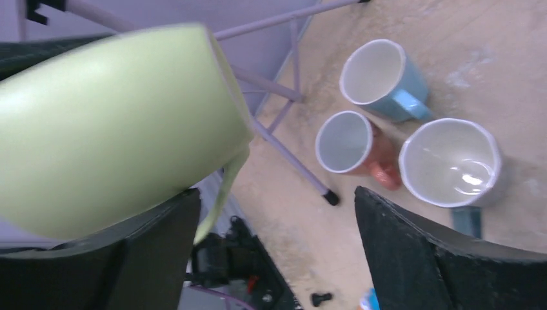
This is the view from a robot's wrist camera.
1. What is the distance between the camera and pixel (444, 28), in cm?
About 39cm
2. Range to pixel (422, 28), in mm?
About 415mm
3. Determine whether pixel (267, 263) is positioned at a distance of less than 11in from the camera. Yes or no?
No
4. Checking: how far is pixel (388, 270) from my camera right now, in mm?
About 103mm
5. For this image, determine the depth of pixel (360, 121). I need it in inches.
About 14in
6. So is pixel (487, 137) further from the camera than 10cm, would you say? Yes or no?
Yes
